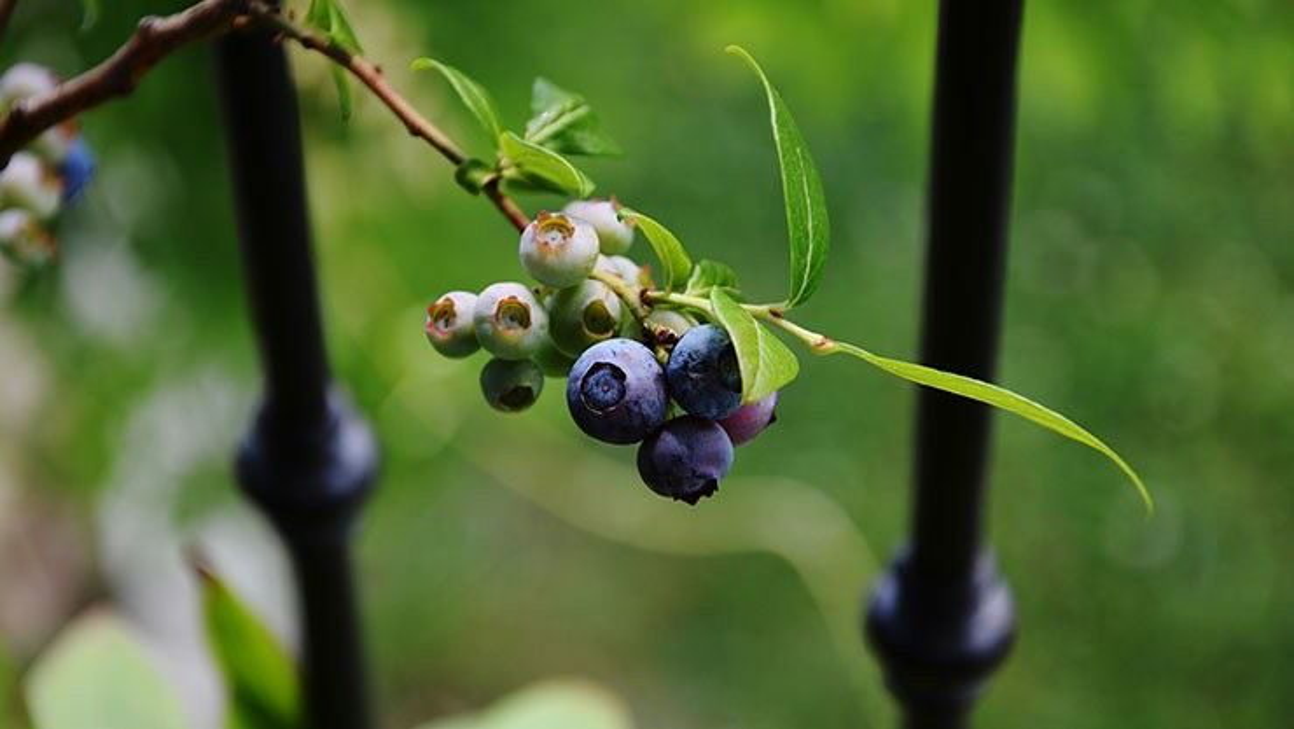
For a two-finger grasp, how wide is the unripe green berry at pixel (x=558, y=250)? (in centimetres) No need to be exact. 1 centimeter.
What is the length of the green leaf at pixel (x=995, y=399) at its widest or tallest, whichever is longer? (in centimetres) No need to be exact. 5 centimeters.
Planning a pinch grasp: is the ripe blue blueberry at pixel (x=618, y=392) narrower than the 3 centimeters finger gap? Yep.
